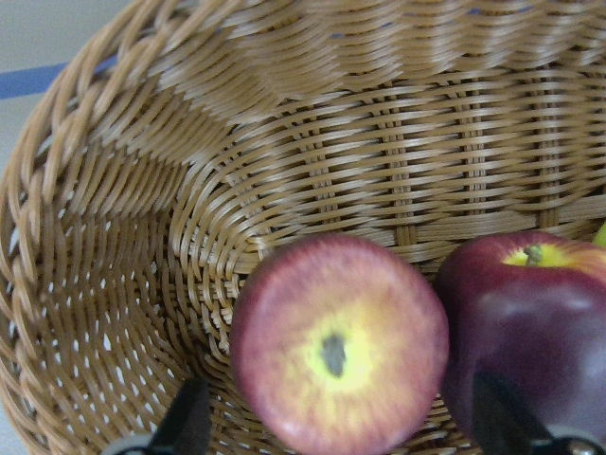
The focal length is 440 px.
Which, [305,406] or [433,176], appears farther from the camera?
[433,176]

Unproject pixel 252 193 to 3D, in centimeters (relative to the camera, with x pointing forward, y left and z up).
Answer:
(18.9, 2.3, 1.4)

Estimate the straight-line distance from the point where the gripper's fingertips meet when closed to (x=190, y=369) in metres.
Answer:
0.081

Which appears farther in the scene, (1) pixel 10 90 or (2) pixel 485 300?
(1) pixel 10 90

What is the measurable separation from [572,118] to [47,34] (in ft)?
0.737

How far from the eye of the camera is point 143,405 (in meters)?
0.181

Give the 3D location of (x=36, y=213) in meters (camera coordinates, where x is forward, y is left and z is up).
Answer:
(0.128, 0.079, 0.004)

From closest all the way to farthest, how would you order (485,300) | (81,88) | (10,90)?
(81,88) < (485,300) < (10,90)

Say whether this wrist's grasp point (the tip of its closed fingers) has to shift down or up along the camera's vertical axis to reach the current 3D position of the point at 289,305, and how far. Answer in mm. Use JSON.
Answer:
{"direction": "up", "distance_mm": 33}

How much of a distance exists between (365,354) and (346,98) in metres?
0.104

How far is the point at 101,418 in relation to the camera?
16.1 centimetres

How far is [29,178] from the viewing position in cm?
12.7

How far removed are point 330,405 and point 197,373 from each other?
91mm

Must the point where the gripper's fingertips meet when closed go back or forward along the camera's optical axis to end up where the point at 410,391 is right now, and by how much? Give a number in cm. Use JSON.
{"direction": "back", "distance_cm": 1.8}

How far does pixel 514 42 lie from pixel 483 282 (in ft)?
0.318

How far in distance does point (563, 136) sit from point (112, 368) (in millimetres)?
214

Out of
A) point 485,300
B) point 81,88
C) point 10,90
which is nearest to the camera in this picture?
point 81,88

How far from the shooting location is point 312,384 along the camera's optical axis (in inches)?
5.47

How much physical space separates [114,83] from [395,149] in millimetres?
115

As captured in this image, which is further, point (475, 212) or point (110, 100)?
point (475, 212)

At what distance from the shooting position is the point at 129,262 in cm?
18.0

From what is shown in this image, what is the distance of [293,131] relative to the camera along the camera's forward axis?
0.185 m

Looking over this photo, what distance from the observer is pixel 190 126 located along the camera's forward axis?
0.527 feet

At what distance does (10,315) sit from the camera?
0.440 feet

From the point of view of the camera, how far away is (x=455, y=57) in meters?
0.178

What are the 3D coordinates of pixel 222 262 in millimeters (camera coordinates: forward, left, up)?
(195, 37, -15)

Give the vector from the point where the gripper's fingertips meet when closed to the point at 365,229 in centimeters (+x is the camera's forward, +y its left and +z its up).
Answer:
(3.7, -1.5, 5.7)
